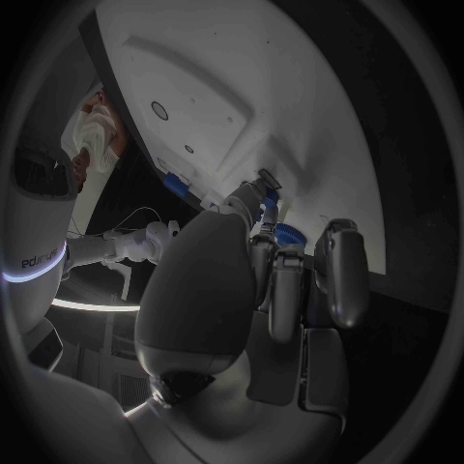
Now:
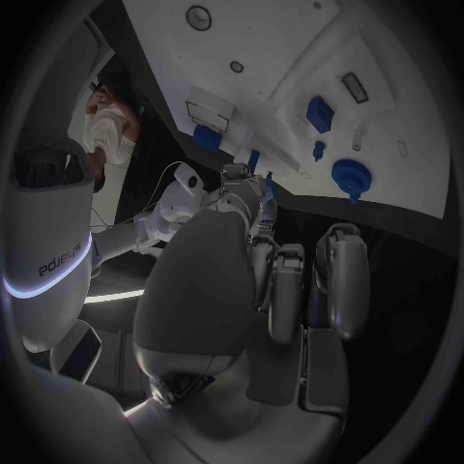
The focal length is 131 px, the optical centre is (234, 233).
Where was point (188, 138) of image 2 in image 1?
[163, 176]
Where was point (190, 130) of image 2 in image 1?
[164, 172]
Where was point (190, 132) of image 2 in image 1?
[165, 172]
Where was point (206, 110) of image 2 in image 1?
[172, 168]
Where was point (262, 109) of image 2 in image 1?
[214, 177]
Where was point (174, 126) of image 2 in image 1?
[152, 162]
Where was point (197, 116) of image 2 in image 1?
[166, 169]
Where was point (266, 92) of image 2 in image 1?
[212, 169]
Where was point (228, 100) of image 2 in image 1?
[190, 163]
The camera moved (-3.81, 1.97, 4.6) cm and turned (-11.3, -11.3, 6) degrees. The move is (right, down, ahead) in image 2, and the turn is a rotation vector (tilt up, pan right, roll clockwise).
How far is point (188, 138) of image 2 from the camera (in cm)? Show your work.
Same point in image 1: (163, 176)
Lens distortion: too large to triangulate
Depth by eye ≈ 35.7 cm
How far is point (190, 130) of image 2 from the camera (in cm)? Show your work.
Same point in image 1: (164, 172)
Lens distortion: too large to triangulate
Depth by eye ≈ 27.7 cm
